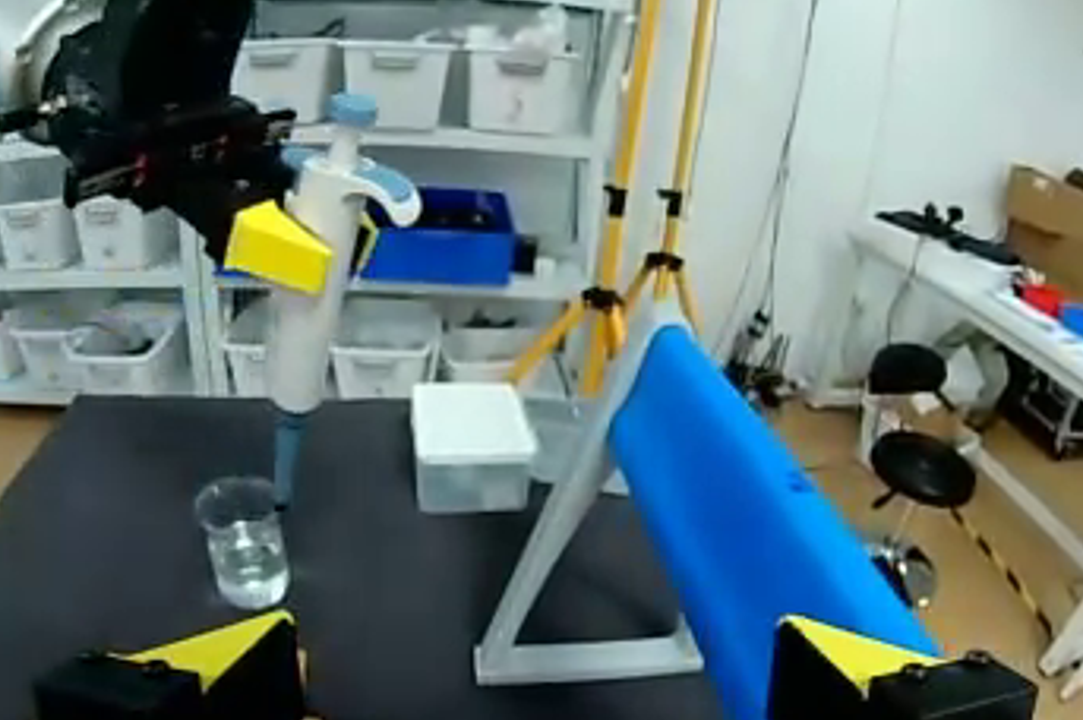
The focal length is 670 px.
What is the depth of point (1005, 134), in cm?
242.8
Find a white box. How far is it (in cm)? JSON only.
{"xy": [475, 440], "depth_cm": 58.9}
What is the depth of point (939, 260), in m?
1.847
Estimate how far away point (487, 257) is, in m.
1.796
